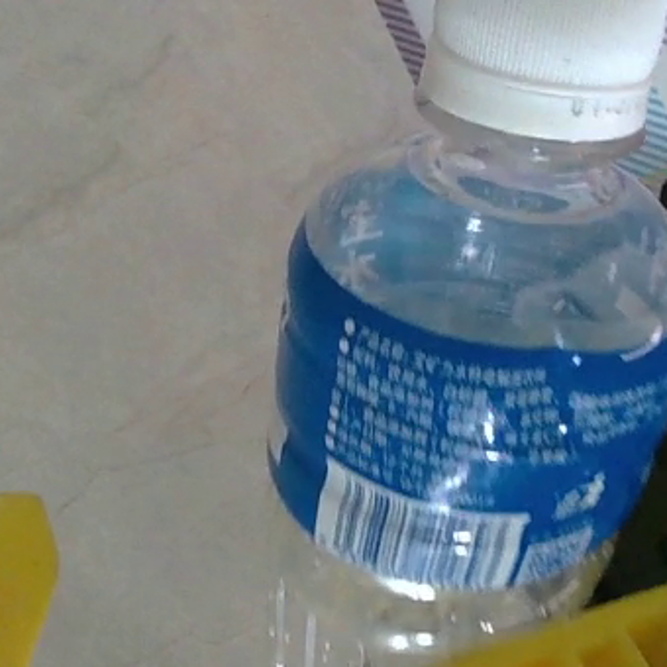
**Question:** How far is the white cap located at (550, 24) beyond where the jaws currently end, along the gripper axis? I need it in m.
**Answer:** about 0.033 m

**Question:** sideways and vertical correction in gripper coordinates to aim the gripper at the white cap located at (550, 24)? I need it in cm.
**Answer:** right: 1.7 cm; up: 5.4 cm

